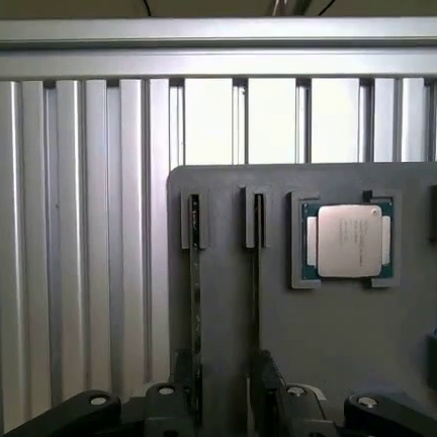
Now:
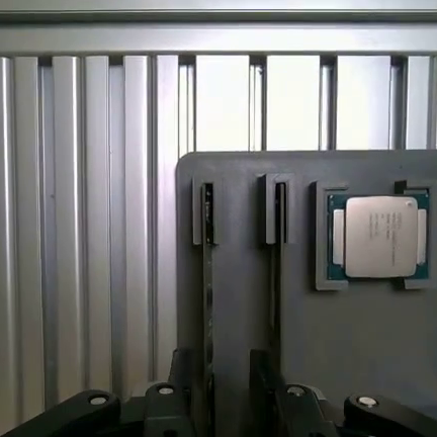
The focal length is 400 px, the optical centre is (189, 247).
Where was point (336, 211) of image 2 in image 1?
[309, 219]
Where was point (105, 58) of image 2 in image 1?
[103, 81]
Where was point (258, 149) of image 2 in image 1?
[241, 161]
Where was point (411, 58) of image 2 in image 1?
[377, 80]
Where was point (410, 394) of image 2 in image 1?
[379, 381]
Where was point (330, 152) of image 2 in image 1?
[304, 165]
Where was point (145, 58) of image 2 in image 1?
[139, 81]
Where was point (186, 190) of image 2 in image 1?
[176, 200]
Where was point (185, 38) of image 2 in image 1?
[175, 63]
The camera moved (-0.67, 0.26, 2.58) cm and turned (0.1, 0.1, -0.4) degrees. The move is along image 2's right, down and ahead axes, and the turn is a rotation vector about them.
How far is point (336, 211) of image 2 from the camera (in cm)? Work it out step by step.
Match in image 1: (309, 219)
Lens distortion: small
Corrected for the turn = (309, 219) rotated by (-0.1, -0.1, 0.4) degrees = (308, 221)
Shift in x = 308 - 336 = -28 px
Pixels from centre = 308 - 189 = 119 px
Depth = (focal length * move right - pixels from centre * move ahead) / shift = (400 * (-0.67) - 119 * 2.58) / (-28) = (-268 - 307.02) / (-28) = -575.02 / (-28) = 20.5 cm
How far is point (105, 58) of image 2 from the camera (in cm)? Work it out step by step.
Match in image 1: (103, 81)
Lens distortion: small
Corrected for the turn = (103, 81) rotated by (-0.1, -0.1, 0.4) degrees = (103, 81)
Shift in y = 81 - 58 = 23 px
Pixels from centre = 81 - 247 = -166 px
Depth = (focal length * move down - pixels from centre * move ahead) / shift = (400 * 0.26 - (-166) * 2.58) / 23 = (104 - (-428.28)) / 23 = 532.28 / 23 = 23.1 cm
